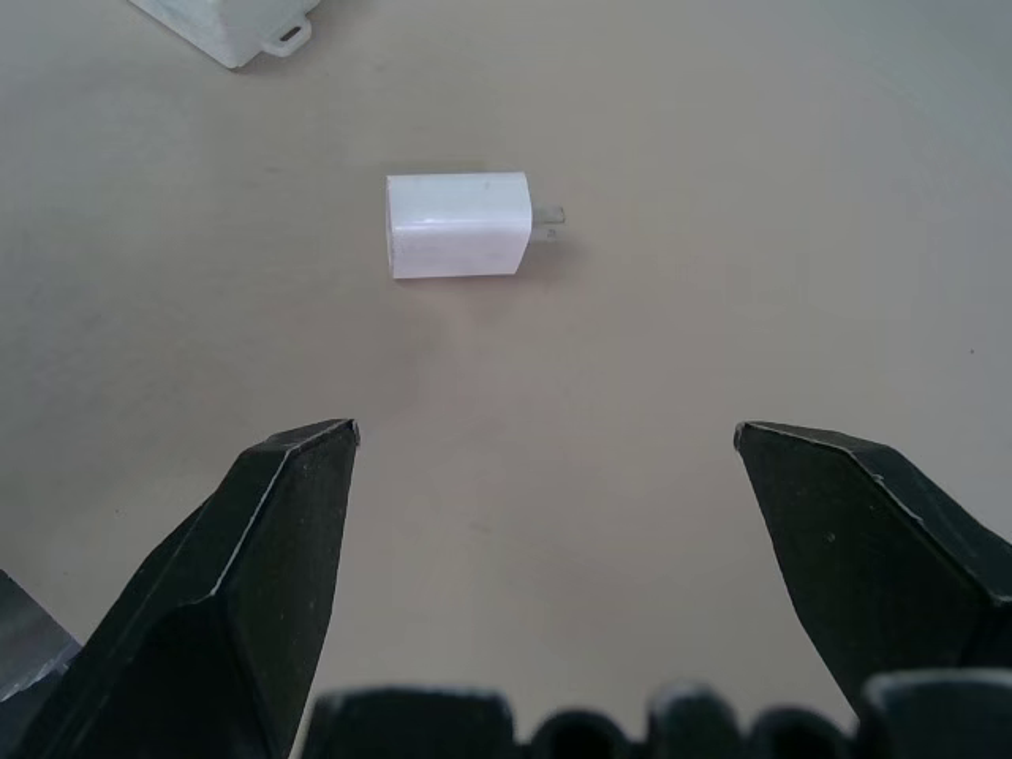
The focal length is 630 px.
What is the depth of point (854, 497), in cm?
7.2
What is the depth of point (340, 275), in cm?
21.8
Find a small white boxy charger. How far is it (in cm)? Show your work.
Position in the image: (454, 225)
Endpoints: (473, 174), (477, 273)
Apparent size = sqrt((477 - 473)**2 + (273 - 174)**2) = 99 px
Physical size ~ 3.4 cm
Depth = focal length * physical size / apparent size = 630 * 3.4 / 99 = 21.6 cm
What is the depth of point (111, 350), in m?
0.19
